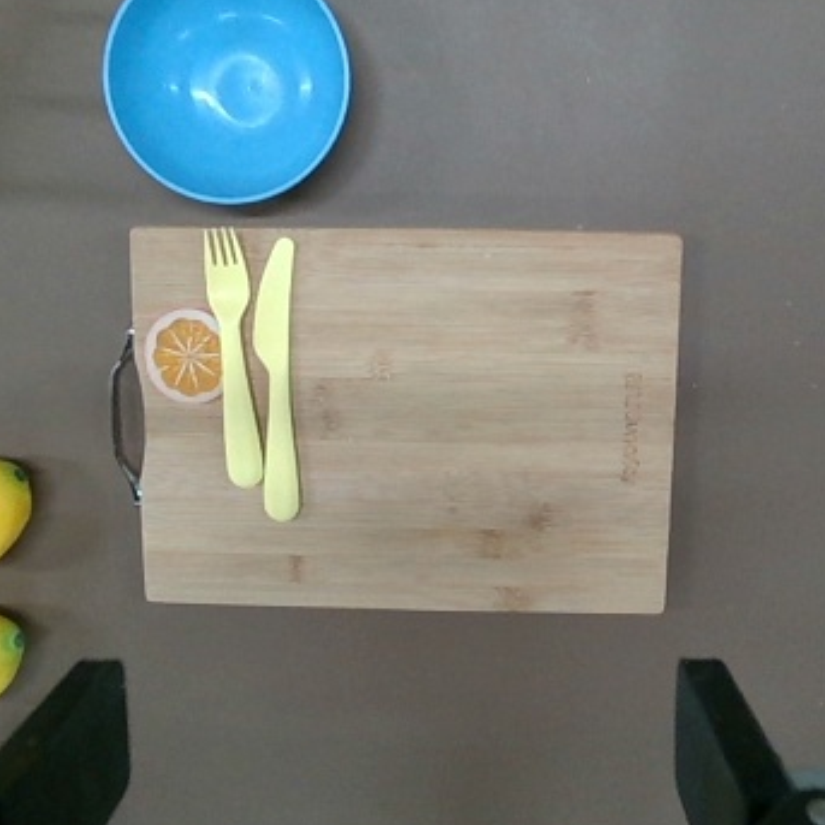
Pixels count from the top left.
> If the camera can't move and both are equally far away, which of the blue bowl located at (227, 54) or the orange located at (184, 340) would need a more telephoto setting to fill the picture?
The orange
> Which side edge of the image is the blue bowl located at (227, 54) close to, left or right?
Left
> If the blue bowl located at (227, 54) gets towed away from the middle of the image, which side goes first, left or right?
Left
